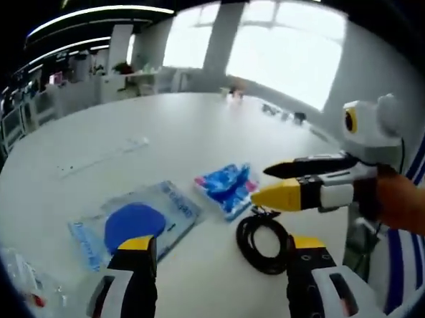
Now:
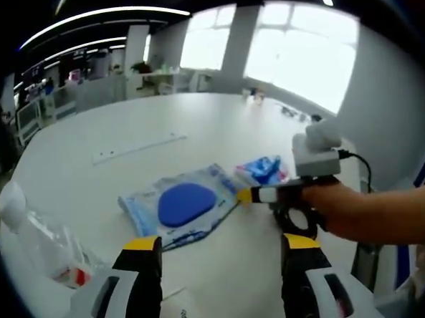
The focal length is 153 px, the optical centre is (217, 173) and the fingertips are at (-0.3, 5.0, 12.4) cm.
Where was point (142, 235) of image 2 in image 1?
[88, 264]
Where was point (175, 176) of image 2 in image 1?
[124, 195]
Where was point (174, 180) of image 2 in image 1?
[123, 200]
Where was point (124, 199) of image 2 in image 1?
[72, 225]
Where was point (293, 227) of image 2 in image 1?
[256, 253]
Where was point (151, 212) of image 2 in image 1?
[99, 238]
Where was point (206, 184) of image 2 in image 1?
[155, 204]
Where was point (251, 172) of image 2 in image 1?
[207, 188]
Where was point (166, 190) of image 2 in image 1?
[114, 212]
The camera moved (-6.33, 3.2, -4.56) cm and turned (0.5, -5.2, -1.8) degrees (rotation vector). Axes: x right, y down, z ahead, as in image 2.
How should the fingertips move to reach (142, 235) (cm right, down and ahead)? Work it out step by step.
Match in image 1: (88, 264)
Lens distortion: too large to triangulate
Depth ≈ 18.4 cm
Right of the camera ≈ -10.7 cm
Down from the camera ≈ 8.7 cm
From the fingertips = (right, down, depth) - fingertips = (-10.7, 8.7, 18.4) - (-0.3, 5.0, 12.4) = (-10.4, 3.7, 6.0) cm
Between the fingers? no
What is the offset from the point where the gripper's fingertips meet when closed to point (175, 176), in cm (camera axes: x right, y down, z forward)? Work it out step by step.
Match in image 1: (124, 195)
Lens distortion: too large to triangulate
Depth ≈ 29.5 cm
Right of the camera ≈ -8.5 cm
Down from the camera ≈ 0.6 cm
From the fingertips = (right, down, depth) - fingertips = (-8.5, 0.6, 29.5) - (-0.3, 5.0, 12.4) = (-8.2, -4.4, 17.1) cm
Between the fingers? no
